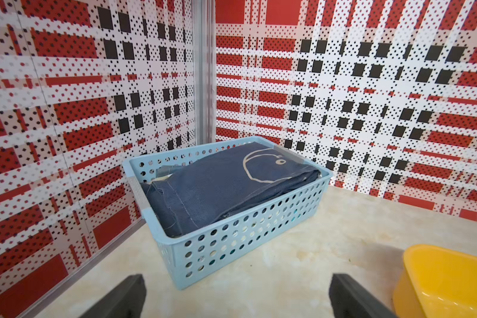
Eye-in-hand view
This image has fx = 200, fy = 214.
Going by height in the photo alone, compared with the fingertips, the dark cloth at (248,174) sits higher.
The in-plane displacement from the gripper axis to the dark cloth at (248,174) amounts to 0.019m to the right and 0.061m down.
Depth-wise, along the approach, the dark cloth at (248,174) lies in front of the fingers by 0.222m.
